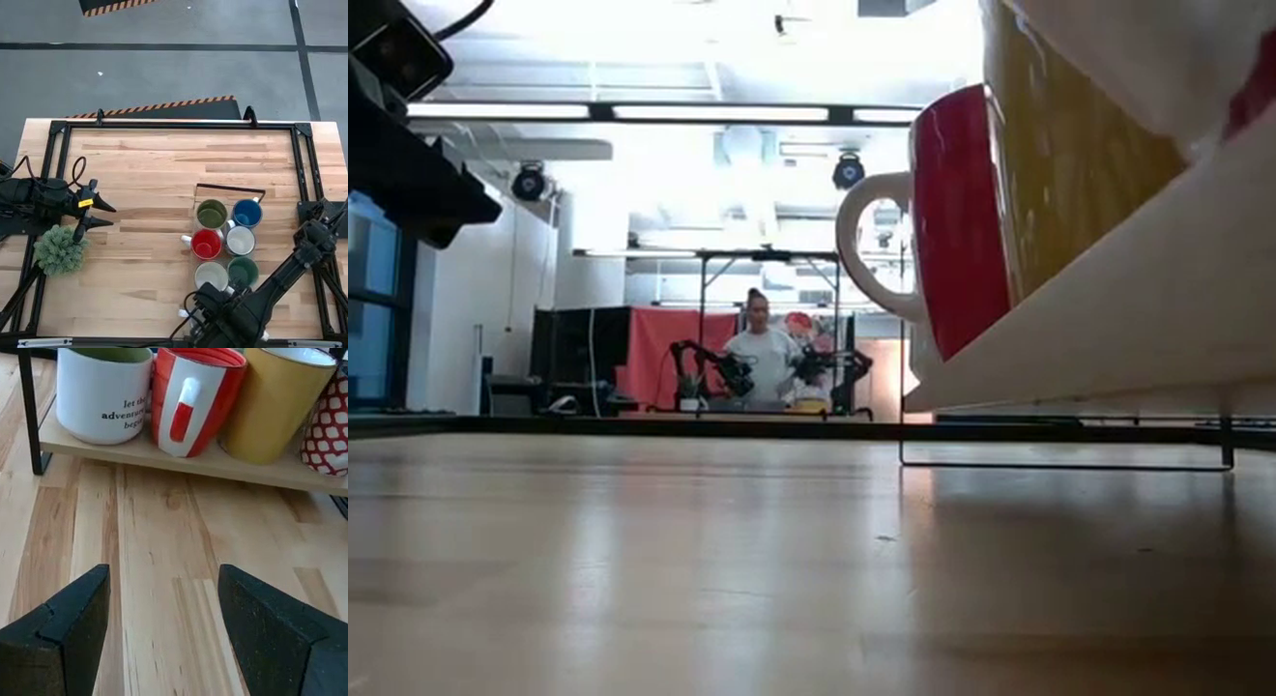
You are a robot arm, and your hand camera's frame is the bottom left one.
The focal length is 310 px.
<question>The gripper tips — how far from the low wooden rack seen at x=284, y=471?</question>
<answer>I'd put it at 324 mm.</answer>
